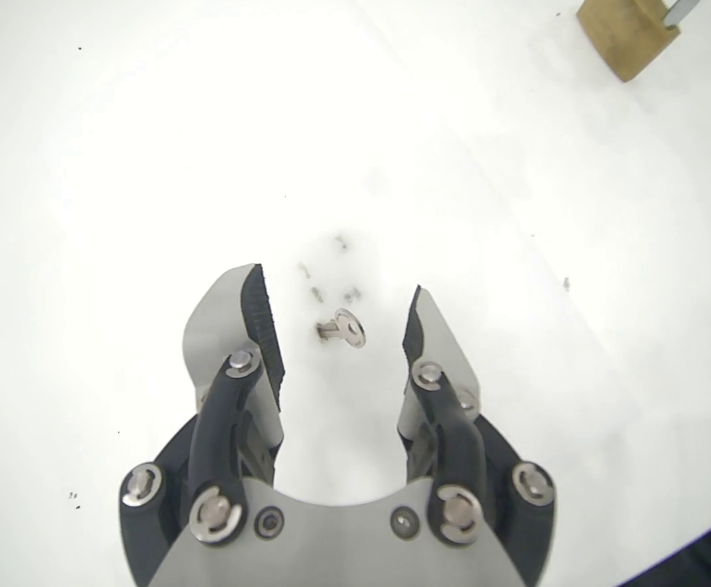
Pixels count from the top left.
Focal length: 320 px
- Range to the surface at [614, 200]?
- roughly 15.4 cm
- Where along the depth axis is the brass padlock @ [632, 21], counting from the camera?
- roughly 13.0 cm
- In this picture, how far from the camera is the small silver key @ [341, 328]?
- roughly 16.0 cm
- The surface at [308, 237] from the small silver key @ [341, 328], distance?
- roughly 5.0 cm
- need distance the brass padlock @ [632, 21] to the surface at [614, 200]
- roughly 7.8 cm
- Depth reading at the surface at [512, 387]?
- roughly 15.3 cm
